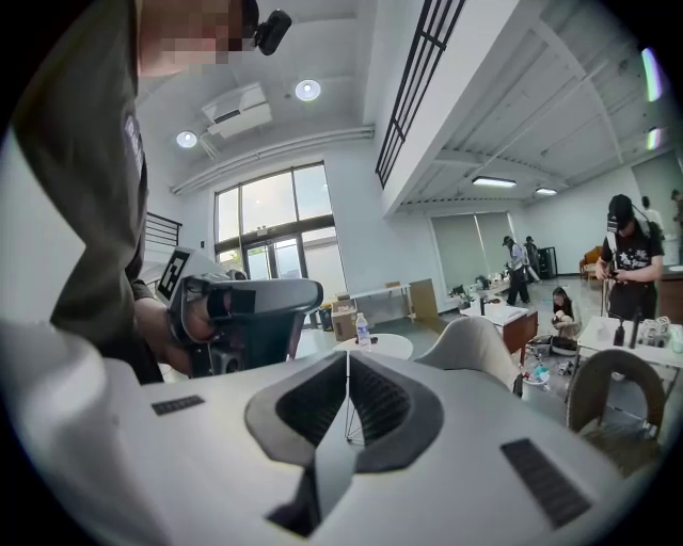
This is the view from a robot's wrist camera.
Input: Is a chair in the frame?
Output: Yes
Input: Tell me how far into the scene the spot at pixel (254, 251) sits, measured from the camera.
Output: 3.8 metres
